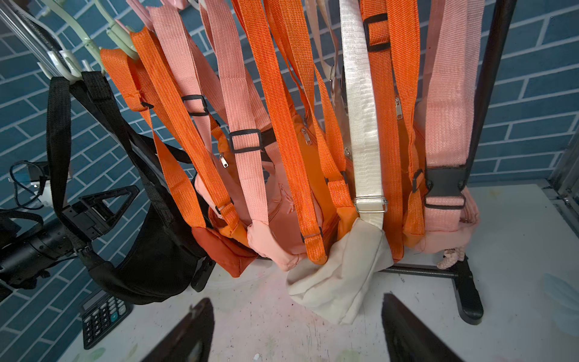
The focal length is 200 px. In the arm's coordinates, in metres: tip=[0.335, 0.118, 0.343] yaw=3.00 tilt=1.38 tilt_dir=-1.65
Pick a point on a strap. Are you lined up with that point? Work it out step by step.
Strap: at (371, 201)
Going straight down, the gripper lands: below the picture
Error right in the picture ≈ 0.069 m
Error up in the picture ≈ 0.151 m
Picture right, in the arm's axes = (cos(yaw), sin(yaw)) = (cos(3.00), sin(3.00)) = (-0.990, 0.141)
Picture up, in the arm's axes = (-sin(yaw), cos(yaw)) = (-0.141, -0.990)
Move = error right × picture right + error up × picture up = 0.069 × (-0.990, 0.141) + 0.151 × (-0.141, -0.990) = (-0.090, -0.140) m
Target = tip + move = (0.335, 0.118) + (-0.090, -0.140) = (0.245, -0.022) m
Length of the move = √((-0.090)² + (-0.140)²) = 0.166 m
Lined up (within 0.02 m)? 0.166 ≥ 0.02, so no
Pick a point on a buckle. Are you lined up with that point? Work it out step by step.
Buckle: at (252, 131)
Going straight down, the gripper lands: below the picture
Error right in the picture ≈ -0.065 m
Error up in the picture ≈ 0.236 m
Picture right, in the arm's axes = (cos(yaw), sin(yaw)) = (cos(3.00), sin(3.00)) = (-0.990, 0.141)
Picture up, in the arm's axes = (-sin(yaw), cos(yaw)) = (-0.141, -0.990)
Move = error right × picture right + error up × picture up = -0.065 × (-0.990, 0.141) + 0.236 × (-0.141, -0.990) = (0.031, -0.243) m
Target = tip + move = (0.335, 0.118) + (0.031, -0.243) = (0.366, -0.125) m
Length of the move = √(0.031² + (-0.243)²) = 0.245 m
Lined up (within 0.02 m)? 0.245 ≥ 0.02, so no
